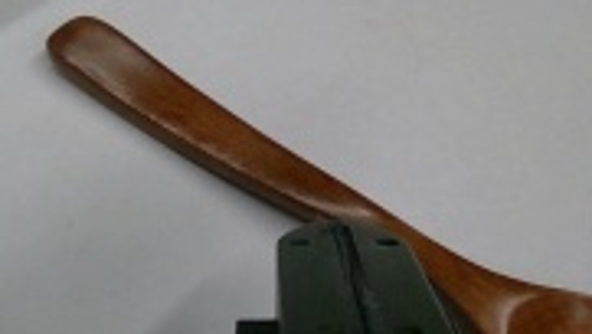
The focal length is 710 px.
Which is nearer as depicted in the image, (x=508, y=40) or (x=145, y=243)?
(x=145, y=243)

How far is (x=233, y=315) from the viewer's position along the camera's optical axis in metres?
0.14

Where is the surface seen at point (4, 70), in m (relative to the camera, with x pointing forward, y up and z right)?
(0.163, 0.022, -0.067)

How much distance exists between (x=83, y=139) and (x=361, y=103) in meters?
0.07

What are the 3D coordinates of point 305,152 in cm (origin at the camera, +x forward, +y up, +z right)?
(16.4, 0.3, 0.2)

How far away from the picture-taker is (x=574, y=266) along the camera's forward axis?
0.16m

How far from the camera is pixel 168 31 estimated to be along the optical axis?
180mm

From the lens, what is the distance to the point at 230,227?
0.487 feet

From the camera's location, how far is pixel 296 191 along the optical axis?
0.15 meters

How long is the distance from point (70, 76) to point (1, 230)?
43 millimetres

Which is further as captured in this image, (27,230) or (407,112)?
(407,112)

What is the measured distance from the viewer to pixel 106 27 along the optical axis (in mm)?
167

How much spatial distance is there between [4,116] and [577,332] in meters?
0.13

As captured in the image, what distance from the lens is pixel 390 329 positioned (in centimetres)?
7.8

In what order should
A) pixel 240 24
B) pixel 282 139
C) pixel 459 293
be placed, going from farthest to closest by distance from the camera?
pixel 240 24 > pixel 282 139 > pixel 459 293

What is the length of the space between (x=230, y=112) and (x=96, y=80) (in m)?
0.03

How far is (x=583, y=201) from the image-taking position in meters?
0.17

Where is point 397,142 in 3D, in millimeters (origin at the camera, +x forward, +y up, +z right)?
(171, 5, 24)

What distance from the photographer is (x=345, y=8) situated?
197 mm

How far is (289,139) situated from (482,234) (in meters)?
0.05

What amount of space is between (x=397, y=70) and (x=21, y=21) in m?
0.09

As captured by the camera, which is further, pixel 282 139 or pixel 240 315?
pixel 282 139

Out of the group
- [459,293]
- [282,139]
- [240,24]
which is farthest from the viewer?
[240,24]
